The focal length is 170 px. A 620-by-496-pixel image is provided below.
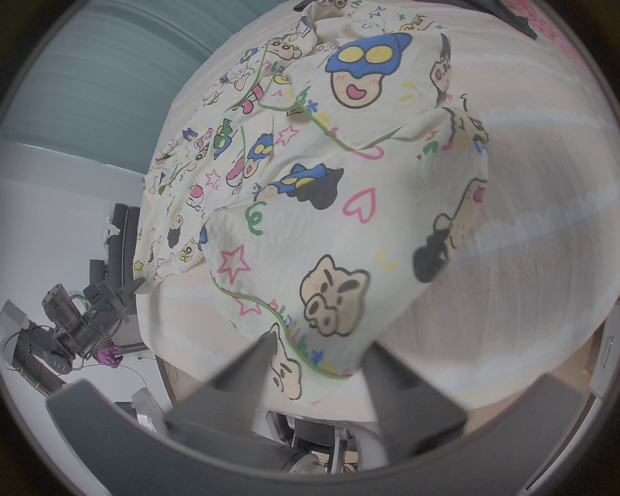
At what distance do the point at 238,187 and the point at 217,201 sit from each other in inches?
1.38

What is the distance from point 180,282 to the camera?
19.0 cm

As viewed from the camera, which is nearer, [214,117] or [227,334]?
[227,334]

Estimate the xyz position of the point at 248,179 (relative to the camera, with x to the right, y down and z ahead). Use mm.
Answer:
(-54, -61, 138)

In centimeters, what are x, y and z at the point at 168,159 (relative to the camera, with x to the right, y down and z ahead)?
(-34.6, -21.6, 30.3)

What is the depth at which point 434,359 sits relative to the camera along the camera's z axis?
2.63 inches

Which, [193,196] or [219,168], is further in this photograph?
[193,196]

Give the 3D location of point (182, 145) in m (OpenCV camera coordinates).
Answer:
(-0.267, -0.215, 0.264)

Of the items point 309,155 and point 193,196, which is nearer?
point 309,155

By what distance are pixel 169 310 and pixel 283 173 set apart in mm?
281

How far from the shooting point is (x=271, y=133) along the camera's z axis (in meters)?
0.134

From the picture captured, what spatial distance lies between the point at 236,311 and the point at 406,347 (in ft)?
0.508

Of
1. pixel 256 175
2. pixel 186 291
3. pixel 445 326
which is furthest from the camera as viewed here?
pixel 186 291

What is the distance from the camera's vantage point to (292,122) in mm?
124

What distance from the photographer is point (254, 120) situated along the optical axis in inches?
5.83

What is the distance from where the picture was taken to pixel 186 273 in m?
0.182

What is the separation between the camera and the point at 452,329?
0.065 metres

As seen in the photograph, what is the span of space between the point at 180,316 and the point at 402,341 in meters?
0.268

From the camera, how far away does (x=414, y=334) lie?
7.4 centimetres

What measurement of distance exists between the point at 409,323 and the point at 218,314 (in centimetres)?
16.2

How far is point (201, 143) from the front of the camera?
212 millimetres

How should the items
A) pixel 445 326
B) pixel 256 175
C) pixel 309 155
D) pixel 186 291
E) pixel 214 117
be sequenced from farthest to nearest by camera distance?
pixel 214 117 → pixel 186 291 → pixel 256 175 → pixel 309 155 → pixel 445 326

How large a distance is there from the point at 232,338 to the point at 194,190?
0.626ft
